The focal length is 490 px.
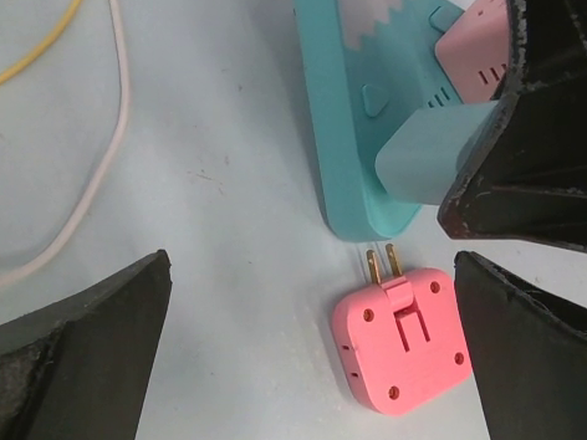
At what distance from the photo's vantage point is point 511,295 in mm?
106

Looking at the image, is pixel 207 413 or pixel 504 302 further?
pixel 207 413

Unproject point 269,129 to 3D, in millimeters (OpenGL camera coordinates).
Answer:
(-12, 44, -235)

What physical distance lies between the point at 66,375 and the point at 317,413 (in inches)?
5.68

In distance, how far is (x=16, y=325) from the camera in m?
0.10

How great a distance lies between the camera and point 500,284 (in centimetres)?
11.3

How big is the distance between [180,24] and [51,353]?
0.18 m

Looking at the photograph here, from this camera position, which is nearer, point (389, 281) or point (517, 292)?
point (517, 292)

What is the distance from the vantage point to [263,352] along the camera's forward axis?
212 millimetres

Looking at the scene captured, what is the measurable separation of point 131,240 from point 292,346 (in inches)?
3.26

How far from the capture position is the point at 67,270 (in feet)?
0.62

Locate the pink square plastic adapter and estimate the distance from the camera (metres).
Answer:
(402, 338), 0.224 metres

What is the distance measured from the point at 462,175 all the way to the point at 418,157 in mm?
27

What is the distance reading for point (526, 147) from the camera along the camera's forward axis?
0.434 feet

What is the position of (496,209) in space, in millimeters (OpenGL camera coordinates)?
(67, 4, -157)

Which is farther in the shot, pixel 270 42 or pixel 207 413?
pixel 270 42

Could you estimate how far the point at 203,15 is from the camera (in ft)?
0.77

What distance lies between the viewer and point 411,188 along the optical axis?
7.46 inches
